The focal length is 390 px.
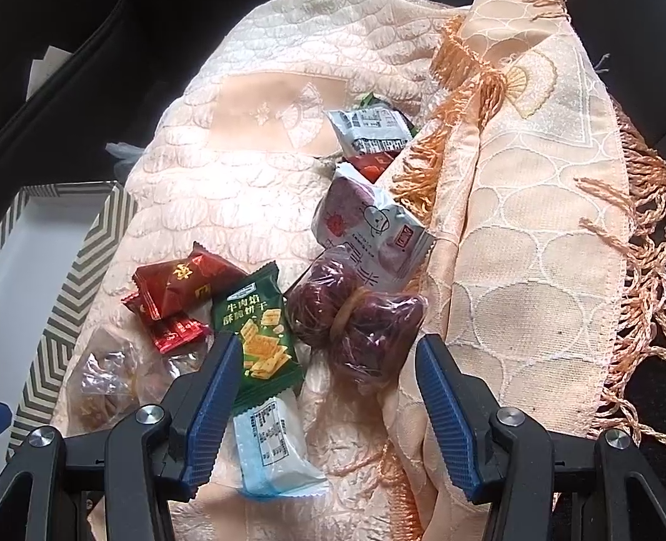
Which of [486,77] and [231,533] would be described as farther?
[486,77]

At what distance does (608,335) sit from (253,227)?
0.776 feet

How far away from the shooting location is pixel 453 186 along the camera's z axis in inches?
7.69

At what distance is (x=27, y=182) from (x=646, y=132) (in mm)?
664

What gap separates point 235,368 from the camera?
0.111 m

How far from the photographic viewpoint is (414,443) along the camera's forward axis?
158 millimetres

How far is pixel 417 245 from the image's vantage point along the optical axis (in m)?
0.196

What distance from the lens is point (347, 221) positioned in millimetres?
219

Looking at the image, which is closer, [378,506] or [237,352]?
[237,352]

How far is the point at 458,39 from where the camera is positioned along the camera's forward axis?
267 millimetres

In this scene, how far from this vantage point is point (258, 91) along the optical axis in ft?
1.184

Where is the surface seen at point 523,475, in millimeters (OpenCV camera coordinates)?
(36, 39, 59)

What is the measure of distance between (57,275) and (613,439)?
0.415m

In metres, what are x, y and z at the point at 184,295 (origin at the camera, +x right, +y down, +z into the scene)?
(-0.091, 0.016, 0.223)

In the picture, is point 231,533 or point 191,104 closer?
point 231,533

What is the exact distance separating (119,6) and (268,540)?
0.714m

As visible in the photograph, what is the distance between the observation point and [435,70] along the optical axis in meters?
0.295

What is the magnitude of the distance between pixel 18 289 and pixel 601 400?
0.483 metres

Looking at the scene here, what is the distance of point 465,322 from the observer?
14.5cm

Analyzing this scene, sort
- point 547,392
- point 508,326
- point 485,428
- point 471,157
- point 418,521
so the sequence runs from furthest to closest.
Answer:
1. point 471,157
2. point 418,521
3. point 508,326
4. point 547,392
5. point 485,428

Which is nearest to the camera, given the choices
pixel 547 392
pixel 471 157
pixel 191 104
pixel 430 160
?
pixel 547 392

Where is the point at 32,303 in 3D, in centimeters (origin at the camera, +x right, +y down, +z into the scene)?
(-30.4, 3.8, 30.2)

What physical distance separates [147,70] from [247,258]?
56.3 centimetres
